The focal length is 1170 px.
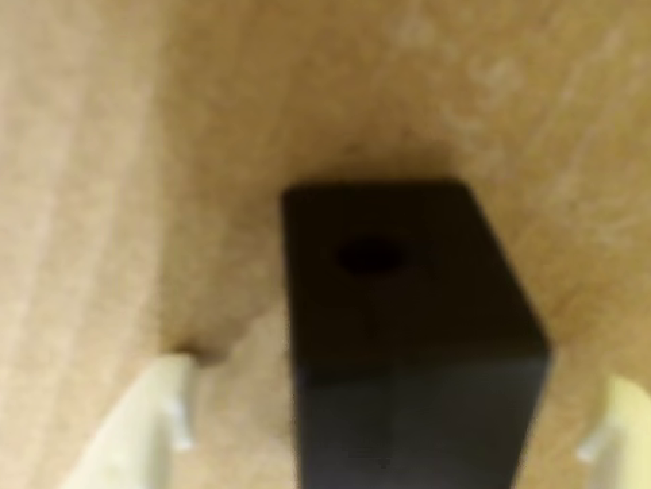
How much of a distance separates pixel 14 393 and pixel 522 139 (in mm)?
46

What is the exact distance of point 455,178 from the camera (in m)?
0.075

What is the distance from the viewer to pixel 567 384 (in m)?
0.104

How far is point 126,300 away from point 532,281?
0.031 meters

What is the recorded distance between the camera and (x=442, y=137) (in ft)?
0.237

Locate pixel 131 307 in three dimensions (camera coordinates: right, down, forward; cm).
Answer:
(-1.4, 0.5, 8.5)

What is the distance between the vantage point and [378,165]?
2.90 inches

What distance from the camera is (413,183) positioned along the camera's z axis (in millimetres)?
73

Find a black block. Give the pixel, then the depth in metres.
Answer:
(397, 323), 0.056 metres

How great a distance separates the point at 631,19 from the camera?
0.215ft

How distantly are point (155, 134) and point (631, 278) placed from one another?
40mm

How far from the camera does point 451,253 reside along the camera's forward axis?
0.062m

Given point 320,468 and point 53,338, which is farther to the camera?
point 53,338

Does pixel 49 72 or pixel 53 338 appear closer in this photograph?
pixel 49 72

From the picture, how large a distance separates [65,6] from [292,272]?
0.018 m

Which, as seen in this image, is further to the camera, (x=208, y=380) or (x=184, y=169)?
(x=208, y=380)

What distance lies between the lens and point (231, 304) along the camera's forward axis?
86 mm

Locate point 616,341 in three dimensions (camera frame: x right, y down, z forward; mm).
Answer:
(25, 8, 98)
